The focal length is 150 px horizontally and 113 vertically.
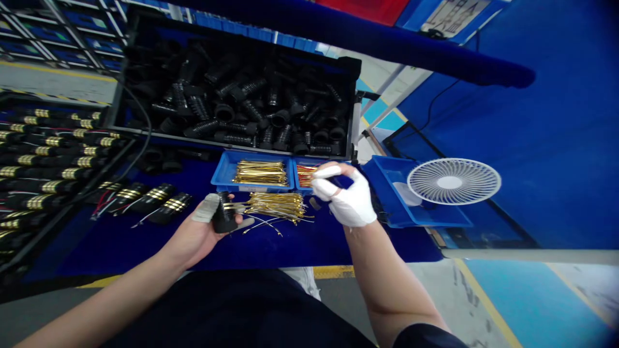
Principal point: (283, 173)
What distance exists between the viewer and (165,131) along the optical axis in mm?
367

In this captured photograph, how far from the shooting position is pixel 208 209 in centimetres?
22.9

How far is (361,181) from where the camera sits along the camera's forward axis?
22.5cm

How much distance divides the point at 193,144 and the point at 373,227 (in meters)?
0.48

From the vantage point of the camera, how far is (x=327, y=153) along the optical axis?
0.42m

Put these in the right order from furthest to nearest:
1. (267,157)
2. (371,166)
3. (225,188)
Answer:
(371,166) → (267,157) → (225,188)

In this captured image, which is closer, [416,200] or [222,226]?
[222,226]

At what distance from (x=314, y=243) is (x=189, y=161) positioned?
453 mm

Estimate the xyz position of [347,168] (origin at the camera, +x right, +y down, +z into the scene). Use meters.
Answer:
(0.093, -0.009, 0.218)

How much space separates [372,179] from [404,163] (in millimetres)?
201

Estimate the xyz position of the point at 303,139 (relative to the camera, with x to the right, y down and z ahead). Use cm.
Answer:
(5.6, -12.3, 41.6)

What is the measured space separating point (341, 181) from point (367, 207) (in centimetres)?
6.6

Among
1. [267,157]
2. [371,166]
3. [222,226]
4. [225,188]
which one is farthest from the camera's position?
[371,166]

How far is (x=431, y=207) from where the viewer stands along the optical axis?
48.3cm

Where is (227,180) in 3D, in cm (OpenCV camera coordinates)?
(-15.5, 2.9, 42.7)

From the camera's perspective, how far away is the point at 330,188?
216 millimetres

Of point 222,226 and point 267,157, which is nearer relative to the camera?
point 222,226

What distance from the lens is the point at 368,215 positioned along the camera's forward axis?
223 millimetres

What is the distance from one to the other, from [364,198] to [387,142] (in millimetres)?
671

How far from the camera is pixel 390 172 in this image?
605 mm

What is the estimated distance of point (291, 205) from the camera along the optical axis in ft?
1.31

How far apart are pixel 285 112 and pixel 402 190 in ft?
1.64
